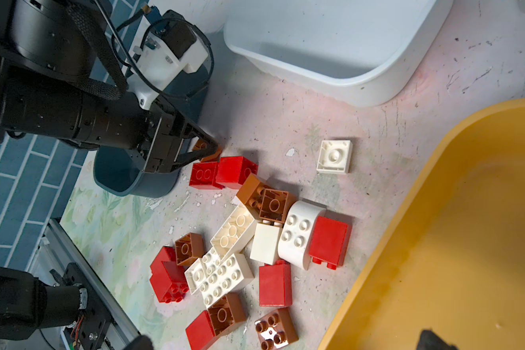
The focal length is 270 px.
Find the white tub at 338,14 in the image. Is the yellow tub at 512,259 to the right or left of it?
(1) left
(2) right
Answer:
(2) right
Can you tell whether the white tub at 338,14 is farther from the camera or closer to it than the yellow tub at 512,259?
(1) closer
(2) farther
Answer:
(2) farther
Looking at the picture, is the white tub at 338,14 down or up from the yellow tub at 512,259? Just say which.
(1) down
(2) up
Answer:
(2) up
